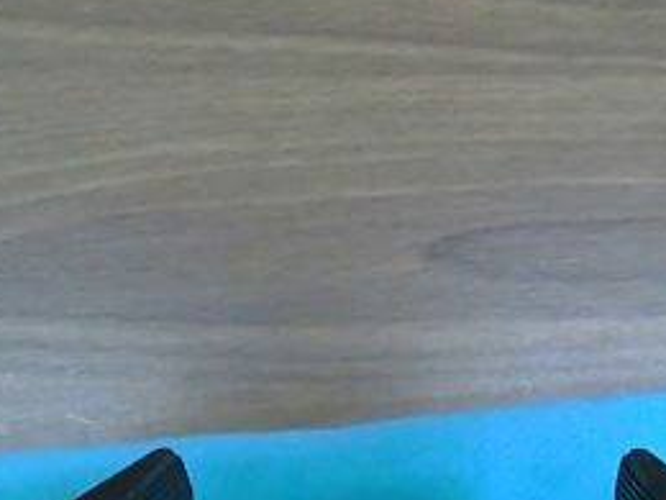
Guess how far point (388, 232) is from the lens. Answer: 203 mm
Quick one: depth of point (21, 391)? Answer: 189 mm
What's the distance to point (300, 485) from the camera position? Answer: 184 mm
Find the distance between point (623, 85) and the camera. Answer: 216 mm
What's the z-distance of point (590, 229) from the camera? Answer: 208 mm
Straight-line distance, point (388, 232) to point (444, 137)? Answer: 24 mm
How much distance separates the camera from point (444, 137)? Answer: 208 mm
the depth at point (552, 403)? Answer: 197 mm
